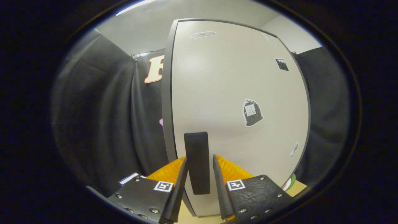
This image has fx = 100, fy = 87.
farther of pixel (155, 74) and pixel (178, 91) - pixel (155, 74)
farther of pixel (144, 175) and pixel (215, 92) - pixel (144, 175)
camera depth of pixel (211, 81) - 158 millimeters
pixel (186, 127) distance from viewpoint - 153 millimeters
